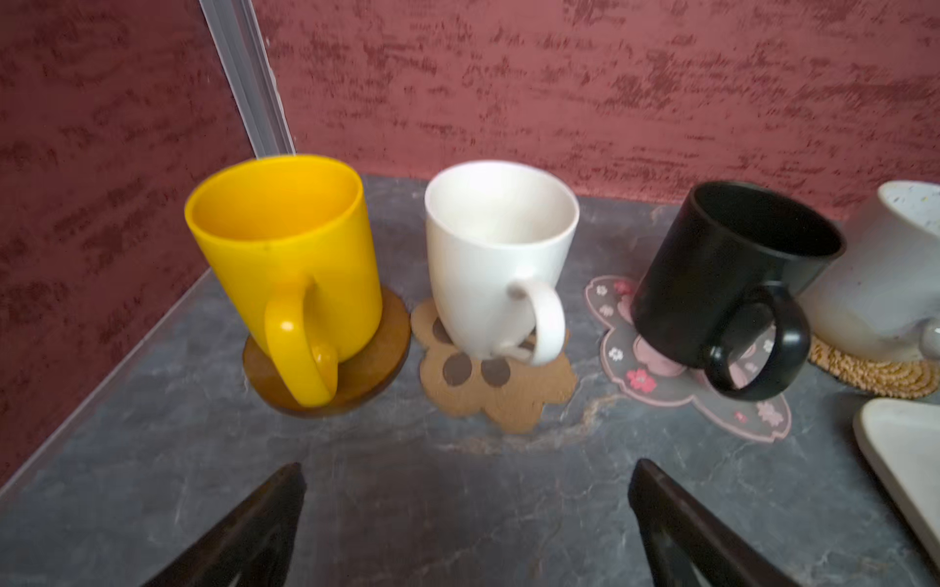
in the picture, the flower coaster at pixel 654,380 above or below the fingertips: above
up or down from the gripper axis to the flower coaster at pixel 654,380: down
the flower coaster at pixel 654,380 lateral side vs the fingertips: right
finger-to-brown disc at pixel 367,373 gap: 0.13 metres
